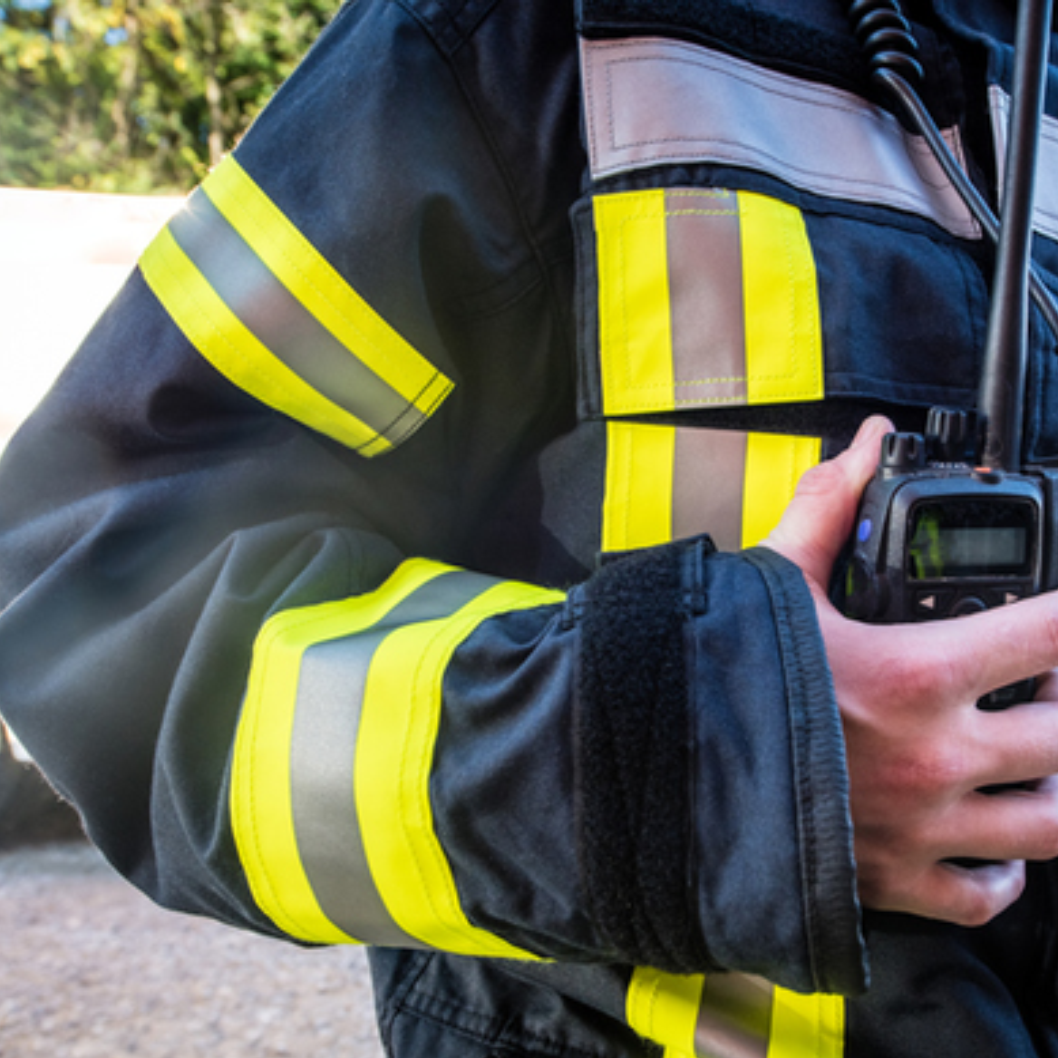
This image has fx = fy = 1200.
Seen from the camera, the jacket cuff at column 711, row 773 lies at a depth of 39 cm.
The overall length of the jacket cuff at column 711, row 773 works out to 14 cm.
